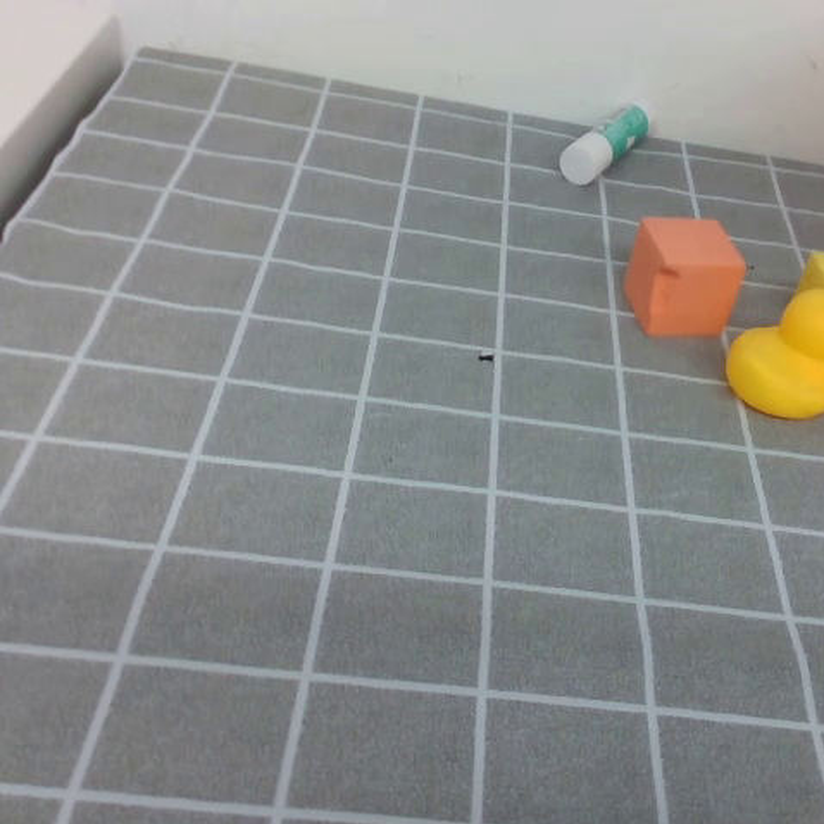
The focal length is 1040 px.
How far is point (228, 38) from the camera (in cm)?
57.4
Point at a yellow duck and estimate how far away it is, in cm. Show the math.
Location: (786, 374)
Opposite edges: (776, 416), (803, 291)
Apparent size = √((803 - 776)² + (416 - 291)²) = 128 px
Real size ≈ 5.4 cm
Depth = focal length × real size / apparent size = 1040 × 5.4 / 128 = 43.9 cm
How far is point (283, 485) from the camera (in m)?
0.350
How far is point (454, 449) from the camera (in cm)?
37.8
